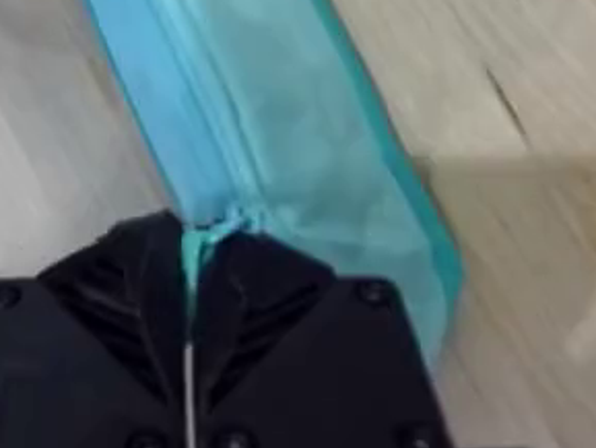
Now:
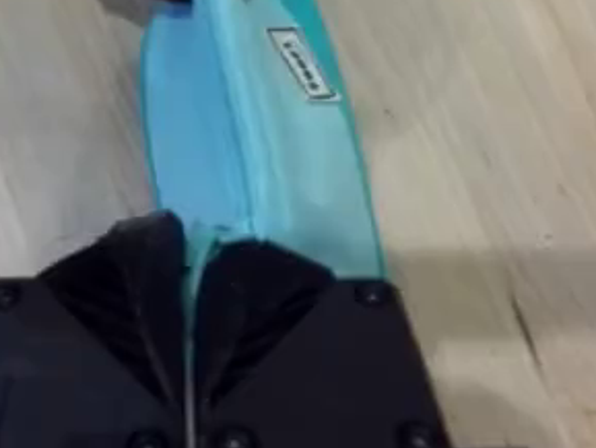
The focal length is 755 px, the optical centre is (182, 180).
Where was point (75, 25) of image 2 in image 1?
out of view
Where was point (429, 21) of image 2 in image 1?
out of view
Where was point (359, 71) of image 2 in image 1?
out of view
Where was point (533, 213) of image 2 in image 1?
out of view
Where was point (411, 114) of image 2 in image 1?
out of view
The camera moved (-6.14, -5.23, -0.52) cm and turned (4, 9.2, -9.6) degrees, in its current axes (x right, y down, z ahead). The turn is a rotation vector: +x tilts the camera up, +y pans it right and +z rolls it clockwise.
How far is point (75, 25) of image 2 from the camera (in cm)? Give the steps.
Match in image 1: out of view, so can't triangulate
Depth by eye ≈ 33.4 cm
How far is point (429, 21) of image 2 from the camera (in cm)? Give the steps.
Match in image 1: out of view, so can't triangulate
Depth by eye ≈ 31.3 cm
